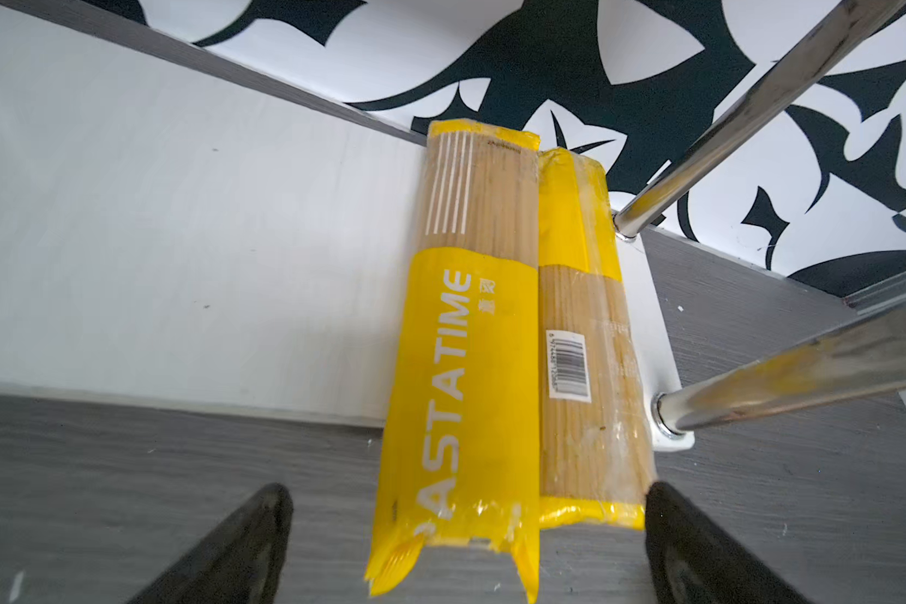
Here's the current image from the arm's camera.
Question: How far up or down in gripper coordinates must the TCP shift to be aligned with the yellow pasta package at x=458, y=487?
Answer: 2.0in down.

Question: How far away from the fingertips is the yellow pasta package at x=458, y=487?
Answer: 2.6in.

